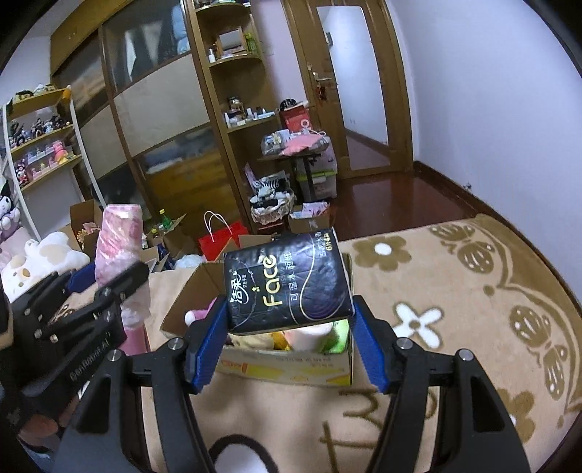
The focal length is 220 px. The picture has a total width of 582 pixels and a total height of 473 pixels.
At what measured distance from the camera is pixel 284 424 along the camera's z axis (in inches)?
8.34

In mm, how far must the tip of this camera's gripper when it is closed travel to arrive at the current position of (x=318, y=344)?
136

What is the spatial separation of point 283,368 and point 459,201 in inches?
67.23

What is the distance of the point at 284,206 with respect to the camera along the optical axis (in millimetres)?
1320

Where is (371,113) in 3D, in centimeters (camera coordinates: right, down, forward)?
(71.7, -112.6, 164.4)

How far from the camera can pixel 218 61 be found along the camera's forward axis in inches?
35.66

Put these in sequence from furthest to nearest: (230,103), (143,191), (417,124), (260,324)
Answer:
(417,124), (143,191), (230,103), (260,324)

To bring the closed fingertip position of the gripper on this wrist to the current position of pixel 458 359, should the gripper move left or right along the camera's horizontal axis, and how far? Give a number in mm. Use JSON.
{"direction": "right", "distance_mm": 63}

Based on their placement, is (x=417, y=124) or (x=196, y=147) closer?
(x=196, y=147)

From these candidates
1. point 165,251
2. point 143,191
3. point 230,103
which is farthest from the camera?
point 143,191

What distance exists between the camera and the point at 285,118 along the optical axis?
149.3cm

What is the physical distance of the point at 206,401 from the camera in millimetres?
252

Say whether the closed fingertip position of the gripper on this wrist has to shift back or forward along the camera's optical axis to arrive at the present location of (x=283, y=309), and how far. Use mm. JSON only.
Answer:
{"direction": "back", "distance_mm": 27}

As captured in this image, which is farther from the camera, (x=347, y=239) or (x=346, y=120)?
(x=346, y=120)

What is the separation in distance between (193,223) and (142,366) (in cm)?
165.2

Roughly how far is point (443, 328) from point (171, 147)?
163.4cm

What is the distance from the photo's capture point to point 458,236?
0.39m

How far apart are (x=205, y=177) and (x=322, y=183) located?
80.8 cm

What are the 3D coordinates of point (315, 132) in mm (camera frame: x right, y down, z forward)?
(193, -816, 1535)

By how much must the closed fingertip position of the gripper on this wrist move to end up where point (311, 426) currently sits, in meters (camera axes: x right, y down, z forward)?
(0.025, 0.187, 0.074)

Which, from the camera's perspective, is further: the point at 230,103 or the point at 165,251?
the point at 230,103

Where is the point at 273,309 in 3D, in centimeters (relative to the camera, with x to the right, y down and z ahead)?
(-0.8, 3.2, 10.3)

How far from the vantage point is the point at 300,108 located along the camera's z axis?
4.765 ft

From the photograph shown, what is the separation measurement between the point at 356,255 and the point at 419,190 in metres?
1.53

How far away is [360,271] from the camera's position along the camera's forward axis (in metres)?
0.40

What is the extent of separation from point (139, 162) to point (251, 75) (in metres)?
0.97

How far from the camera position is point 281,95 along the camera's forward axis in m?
1.50
